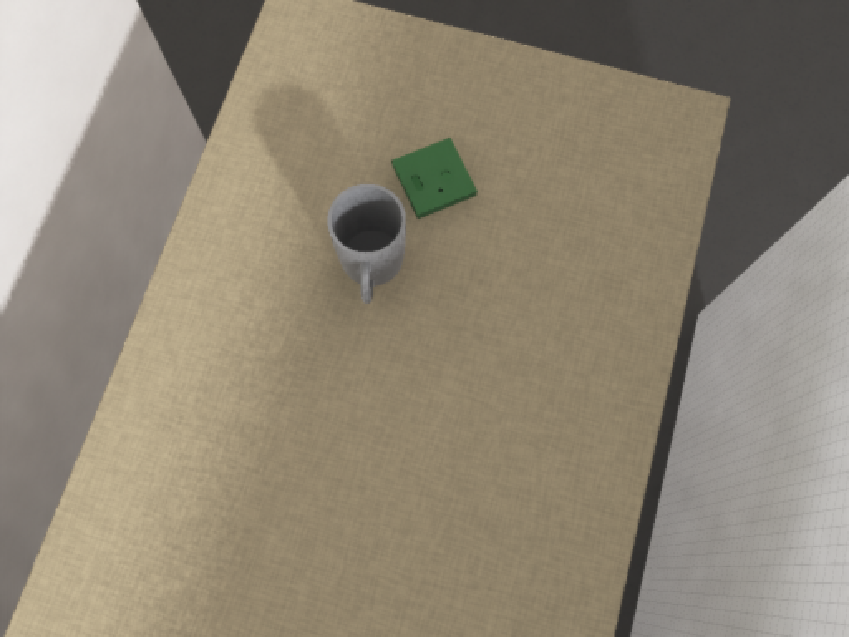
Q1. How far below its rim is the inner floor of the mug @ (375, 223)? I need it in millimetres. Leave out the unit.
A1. 104

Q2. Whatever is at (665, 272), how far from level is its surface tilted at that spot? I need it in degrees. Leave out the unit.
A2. 0

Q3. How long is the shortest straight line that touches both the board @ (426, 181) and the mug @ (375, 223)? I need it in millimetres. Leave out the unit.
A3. 32

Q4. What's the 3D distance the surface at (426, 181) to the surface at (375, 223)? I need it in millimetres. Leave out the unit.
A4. 80

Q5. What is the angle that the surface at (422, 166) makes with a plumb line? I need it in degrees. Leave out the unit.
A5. 89

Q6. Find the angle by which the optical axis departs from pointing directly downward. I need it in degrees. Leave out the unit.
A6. 17

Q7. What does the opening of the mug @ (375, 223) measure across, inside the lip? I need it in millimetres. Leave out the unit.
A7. 72

